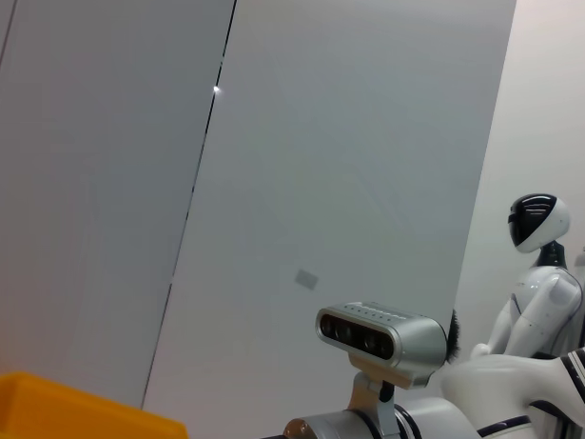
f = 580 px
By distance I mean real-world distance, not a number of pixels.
Q: how far away is point (97, 398) from point (528, 256)
A: around 223.0 cm
Q: how far away is point (377, 300) from the camera in this shot
A: around 79.8 cm
Q: Point (246, 189) and point (528, 256): which one is nearer to the camera?
A: point (246, 189)
Q: Identify whichever of point (128, 329) and point (97, 398) lies farther from the camera.
A: point (128, 329)
